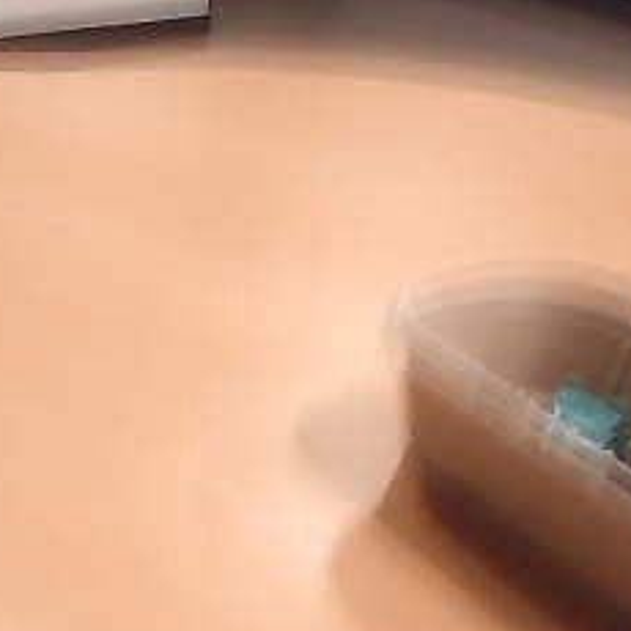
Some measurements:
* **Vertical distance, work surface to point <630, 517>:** 4 cm
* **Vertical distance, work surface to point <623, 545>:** 3 cm
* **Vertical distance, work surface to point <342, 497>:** 0 cm
